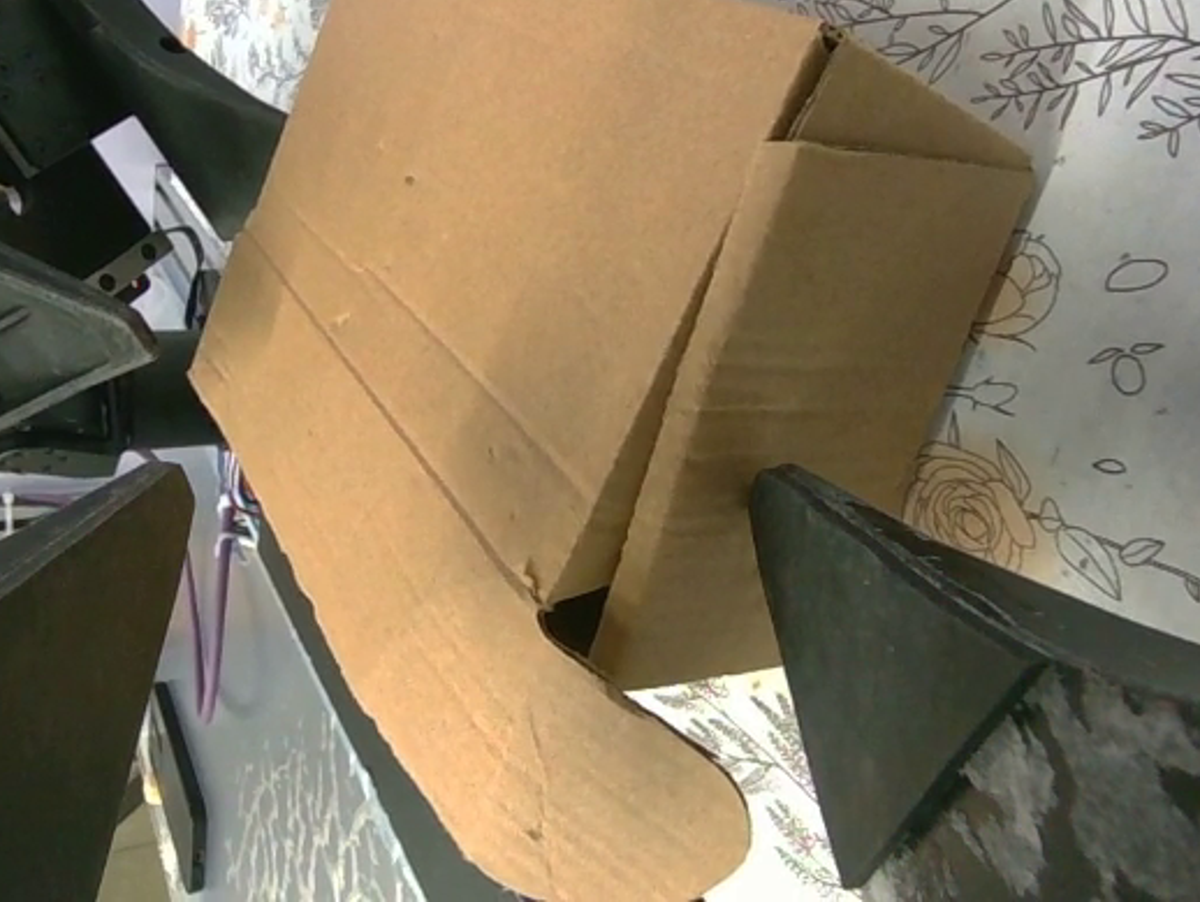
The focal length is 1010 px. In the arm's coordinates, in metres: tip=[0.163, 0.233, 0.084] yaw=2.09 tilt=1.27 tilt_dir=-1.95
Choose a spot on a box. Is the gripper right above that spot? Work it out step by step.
Box: at (619, 251)
Spot straight below the gripper: (557, 473)
Offset right in the picture ≈ 0.007 m
Offset up in the picture ≈ 0.034 m
Picture right, in the arm's axes = (cos(yaw), sin(yaw)) = (cos(2.09), sin(2.09)) = (-0.496, 0.868)
Picture up, in the arm's axes = (-sin(yaw), cos(yaw)) = (-0.868, -0.496)
Move = offset right × picture right + offset up × picture up = 0.007 × (-0.496, 0.868) + 0.034 × (-0.868, -0.496) = (-0.033, -0.011) m
New position = tip + move = (0.163, 0.233) + (-0.033, -0.011) = (0.130, 0.222) m
Length of the move = √((-0.033)² + (-0.011)²) = 0.035 m
Lined up (within 0.02 m)? 0.035 ≥ 0.02, so no
